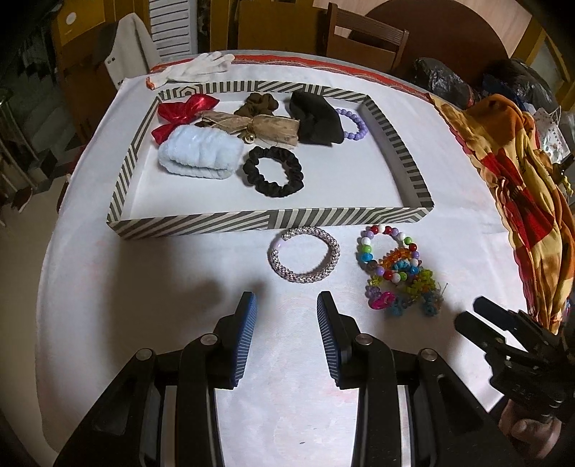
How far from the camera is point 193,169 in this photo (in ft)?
0.669

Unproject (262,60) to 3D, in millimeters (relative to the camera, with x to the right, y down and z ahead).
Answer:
(-58, -408, 373)

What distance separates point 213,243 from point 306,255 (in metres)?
0.085

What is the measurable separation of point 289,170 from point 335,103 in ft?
0.606

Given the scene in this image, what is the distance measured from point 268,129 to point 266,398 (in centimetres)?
27.1

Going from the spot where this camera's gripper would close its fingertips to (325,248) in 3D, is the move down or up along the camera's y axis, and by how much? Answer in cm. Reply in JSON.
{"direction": "up", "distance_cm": 2.8}

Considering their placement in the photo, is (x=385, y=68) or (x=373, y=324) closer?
(x=373, y=324)

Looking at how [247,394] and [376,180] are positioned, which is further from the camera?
[376,180]

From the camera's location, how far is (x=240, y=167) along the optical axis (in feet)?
0.751

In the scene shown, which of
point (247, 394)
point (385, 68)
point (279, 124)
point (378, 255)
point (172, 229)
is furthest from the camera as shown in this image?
point (385, 68)

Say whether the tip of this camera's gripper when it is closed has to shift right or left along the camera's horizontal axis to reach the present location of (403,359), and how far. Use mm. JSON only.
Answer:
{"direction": "right", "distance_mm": 45}

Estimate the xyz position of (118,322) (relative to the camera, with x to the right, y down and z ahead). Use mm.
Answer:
(-154, 73, 146)

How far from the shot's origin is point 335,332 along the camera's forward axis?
84 millimetres

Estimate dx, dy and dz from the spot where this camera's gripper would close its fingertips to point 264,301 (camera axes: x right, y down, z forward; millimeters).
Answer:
(-20, 15, 48)

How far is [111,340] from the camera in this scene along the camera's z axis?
137 mm

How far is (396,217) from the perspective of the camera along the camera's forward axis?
0.706 feet

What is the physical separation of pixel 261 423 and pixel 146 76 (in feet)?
2.021

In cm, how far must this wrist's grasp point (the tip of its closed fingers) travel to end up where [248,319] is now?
3.7

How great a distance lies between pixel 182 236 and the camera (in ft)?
0.619

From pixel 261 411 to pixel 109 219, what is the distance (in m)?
0.208

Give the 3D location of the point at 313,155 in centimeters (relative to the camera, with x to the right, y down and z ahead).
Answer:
(3.1, -10.5, 25.3)

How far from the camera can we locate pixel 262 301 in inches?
7.01

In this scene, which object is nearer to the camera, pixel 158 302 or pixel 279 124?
pixel 158 302

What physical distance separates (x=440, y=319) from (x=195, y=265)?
0.861 feet

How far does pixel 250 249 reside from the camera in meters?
0.195

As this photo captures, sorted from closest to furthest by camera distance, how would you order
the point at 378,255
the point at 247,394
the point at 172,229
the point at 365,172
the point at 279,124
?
the point at 247,394 < the point at 172,229 < the point at 378,255 < the point at 279,124 < the point at 365,172

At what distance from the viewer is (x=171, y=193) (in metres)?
0.204
